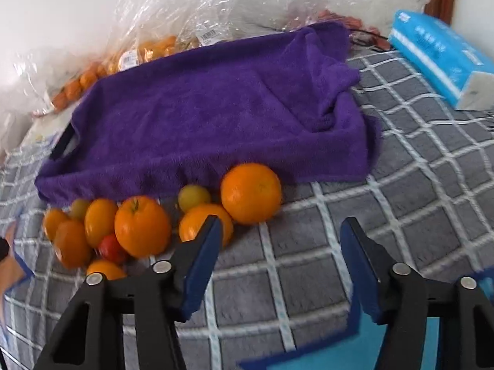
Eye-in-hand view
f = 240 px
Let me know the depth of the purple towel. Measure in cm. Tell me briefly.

Roughly 23.6cm from the viewpoint.

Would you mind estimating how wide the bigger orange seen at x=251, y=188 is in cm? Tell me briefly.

Maybe 3.8cm.

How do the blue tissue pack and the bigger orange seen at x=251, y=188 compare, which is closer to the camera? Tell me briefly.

The bigger orange.

